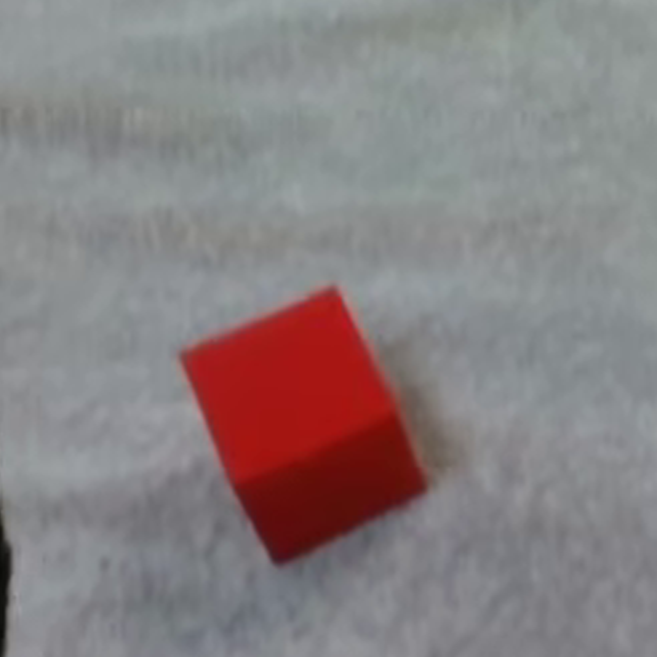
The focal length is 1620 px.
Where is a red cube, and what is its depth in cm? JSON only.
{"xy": [303, 423], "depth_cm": 35.1}
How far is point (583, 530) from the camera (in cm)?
36.6
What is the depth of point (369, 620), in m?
0.359
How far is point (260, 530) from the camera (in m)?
0.357
